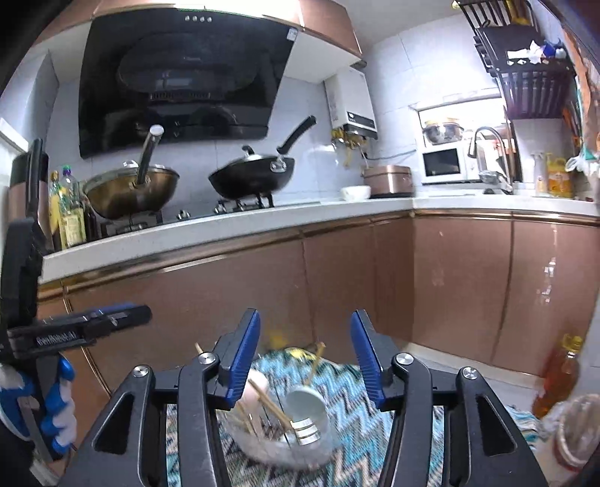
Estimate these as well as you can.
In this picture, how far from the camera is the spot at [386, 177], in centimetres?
126.1 centimetres
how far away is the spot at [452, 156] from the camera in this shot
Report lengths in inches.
43.2 inches
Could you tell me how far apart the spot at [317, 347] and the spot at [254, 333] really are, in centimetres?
57.3 centimetres
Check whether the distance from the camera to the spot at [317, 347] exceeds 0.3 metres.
yes
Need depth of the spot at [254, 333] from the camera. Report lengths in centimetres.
10.8 centimetres
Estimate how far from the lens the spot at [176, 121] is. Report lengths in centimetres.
71.8 centimetres
